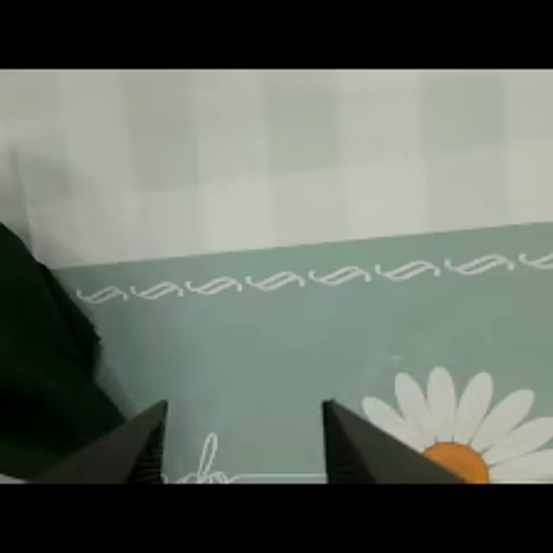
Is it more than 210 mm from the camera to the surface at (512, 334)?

Yes

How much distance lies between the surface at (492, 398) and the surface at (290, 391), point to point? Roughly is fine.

About 105 mm.

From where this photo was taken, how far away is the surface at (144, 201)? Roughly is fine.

327 mm from the camera.

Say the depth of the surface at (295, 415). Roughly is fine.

The surface at (295, 415) sits about 321 mm away.

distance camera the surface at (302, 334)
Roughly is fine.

The surface at (302, 334) sits about 315 mm away.

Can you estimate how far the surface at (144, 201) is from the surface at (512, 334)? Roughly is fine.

Around 211 mm, point to point.

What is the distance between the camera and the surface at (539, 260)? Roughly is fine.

282 mm from the camera.

